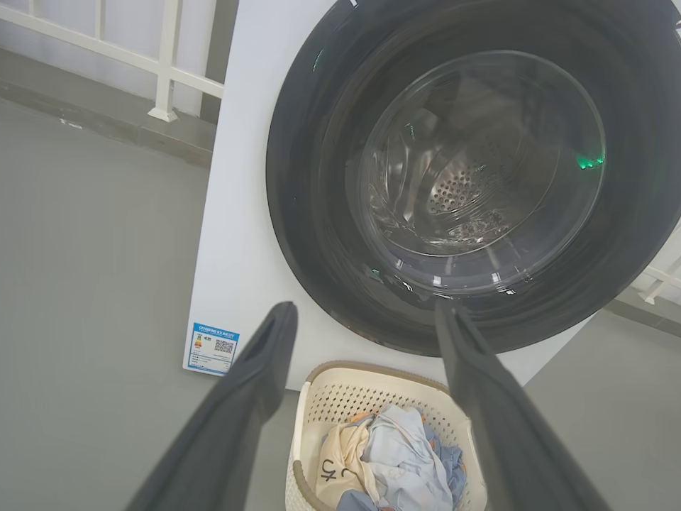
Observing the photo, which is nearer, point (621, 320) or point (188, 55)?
point (188, 55)

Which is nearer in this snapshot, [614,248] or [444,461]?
[614,248]

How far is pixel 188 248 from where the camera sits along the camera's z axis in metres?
0.83

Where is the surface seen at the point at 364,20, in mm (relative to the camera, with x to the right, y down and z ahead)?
(19, -191, 280)

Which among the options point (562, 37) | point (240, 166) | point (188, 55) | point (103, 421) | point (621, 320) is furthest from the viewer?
point (621, 320)

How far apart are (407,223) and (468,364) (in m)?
0.39

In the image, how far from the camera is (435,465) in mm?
501

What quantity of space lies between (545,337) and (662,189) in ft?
0.77

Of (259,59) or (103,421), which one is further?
(103,421)

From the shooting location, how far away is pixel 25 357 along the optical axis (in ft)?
1.76

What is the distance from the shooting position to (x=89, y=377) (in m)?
0.55

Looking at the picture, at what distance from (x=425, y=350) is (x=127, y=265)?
23.88 inches

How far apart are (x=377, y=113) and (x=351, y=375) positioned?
0.40 m

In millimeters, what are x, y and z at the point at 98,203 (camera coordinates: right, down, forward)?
(-559, -122, 859)

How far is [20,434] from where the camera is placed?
46.0 cm

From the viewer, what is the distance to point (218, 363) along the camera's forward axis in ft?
1.88

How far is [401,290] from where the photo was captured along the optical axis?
0.47 metres

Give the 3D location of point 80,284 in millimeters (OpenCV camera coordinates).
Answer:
(-464, 52, 668)

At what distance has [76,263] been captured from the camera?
2.300 feet

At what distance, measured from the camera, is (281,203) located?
0.38m

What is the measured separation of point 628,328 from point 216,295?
1549mm

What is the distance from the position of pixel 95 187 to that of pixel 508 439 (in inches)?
41.82

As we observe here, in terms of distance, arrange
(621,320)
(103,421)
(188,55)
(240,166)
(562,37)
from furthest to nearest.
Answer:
(621,320)
(188,55)
(103,421)
(240,166)
(562,37)
